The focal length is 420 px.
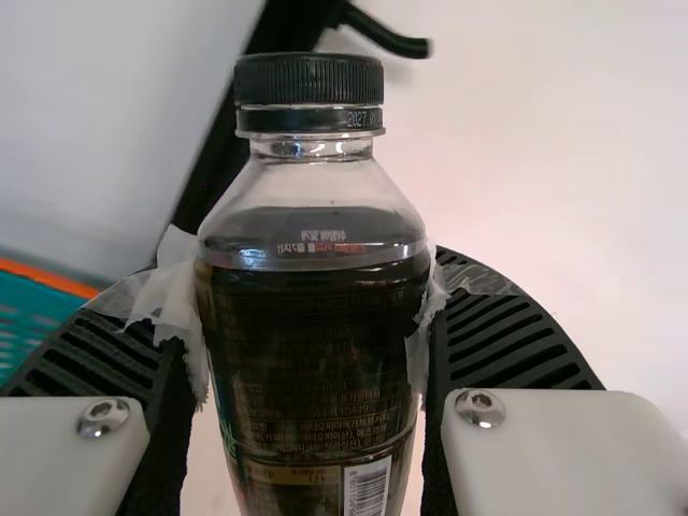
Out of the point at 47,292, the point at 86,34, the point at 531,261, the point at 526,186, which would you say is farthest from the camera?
the point at 531,261

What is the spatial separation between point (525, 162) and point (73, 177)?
18.19 inches

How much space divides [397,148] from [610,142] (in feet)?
0.72

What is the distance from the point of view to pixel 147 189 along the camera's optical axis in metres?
0.43

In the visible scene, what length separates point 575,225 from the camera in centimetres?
49.5

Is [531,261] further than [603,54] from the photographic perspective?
Yes

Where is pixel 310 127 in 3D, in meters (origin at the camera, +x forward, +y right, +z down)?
(0.094, -0.008, -0.028)

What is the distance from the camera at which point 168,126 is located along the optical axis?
0.38m

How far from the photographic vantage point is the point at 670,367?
0.72 m

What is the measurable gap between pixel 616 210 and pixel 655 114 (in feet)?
0.38

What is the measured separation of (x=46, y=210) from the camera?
1.467ft

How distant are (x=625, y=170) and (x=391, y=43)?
0.30 m

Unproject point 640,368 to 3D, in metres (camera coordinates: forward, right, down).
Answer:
(0.721, 0.514, 0.205)

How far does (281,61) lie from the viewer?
9.0 cm

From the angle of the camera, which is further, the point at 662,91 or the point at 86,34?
the point at 662,91

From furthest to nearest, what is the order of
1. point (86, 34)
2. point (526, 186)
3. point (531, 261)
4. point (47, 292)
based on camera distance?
point (531, 261), point (526, 186), point (47, 292), point (86, 34)

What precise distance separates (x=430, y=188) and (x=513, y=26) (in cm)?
16.7

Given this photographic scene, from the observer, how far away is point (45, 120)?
37.6 centimetres

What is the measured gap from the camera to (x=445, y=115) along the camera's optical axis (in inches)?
15.47

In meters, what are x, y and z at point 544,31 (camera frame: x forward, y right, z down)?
(0.346, 0.166, -0.182)

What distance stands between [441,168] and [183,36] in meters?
0.26

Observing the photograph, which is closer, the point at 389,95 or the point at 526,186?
the point at 389,95

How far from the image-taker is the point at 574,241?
1.682 feet
